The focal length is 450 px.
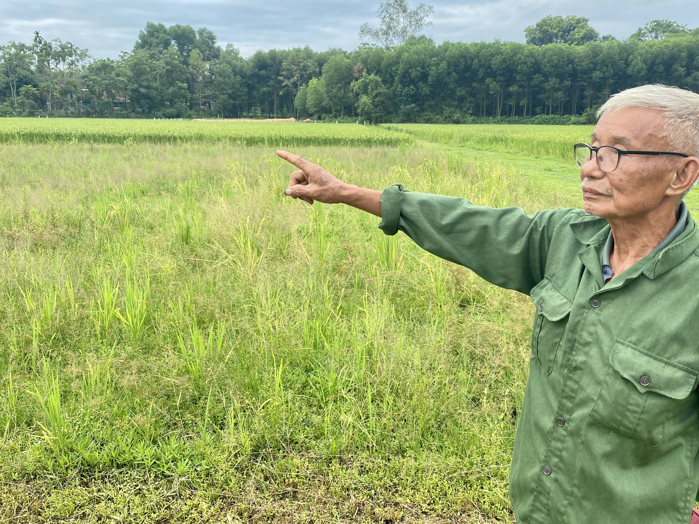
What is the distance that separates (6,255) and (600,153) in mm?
4995

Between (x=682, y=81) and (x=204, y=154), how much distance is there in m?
71.1

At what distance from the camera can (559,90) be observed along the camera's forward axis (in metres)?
63.1

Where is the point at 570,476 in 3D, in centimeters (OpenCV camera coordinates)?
(57, 55, 114)

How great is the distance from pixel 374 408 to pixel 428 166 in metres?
7.73

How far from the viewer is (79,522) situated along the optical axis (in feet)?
6.49

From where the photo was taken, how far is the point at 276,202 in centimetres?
645

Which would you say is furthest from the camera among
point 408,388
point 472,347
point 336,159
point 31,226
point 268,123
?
point 268,123

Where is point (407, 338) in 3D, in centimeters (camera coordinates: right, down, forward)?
(40, 52, 310)

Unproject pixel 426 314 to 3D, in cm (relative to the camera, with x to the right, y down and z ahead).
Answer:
(60, 41, 351)

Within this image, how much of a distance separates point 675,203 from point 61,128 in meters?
25.4

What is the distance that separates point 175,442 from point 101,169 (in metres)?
8.54

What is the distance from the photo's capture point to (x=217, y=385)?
2.67 m

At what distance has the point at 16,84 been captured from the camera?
2979 inches

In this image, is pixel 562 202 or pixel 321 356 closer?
pixel 321 356

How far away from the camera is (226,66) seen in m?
77.4

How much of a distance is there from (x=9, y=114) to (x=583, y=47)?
7977 cm

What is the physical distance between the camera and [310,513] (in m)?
2.03

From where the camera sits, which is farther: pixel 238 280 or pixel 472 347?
pixel 238 280

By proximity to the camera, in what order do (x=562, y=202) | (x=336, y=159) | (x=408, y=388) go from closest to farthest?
1. (x=408, y=388)
2. (x=562, y=202)
3. (x=336, y=159)

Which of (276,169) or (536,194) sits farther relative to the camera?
(276,169)

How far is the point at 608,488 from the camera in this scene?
42.0 inches

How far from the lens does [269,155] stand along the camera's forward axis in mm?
11619
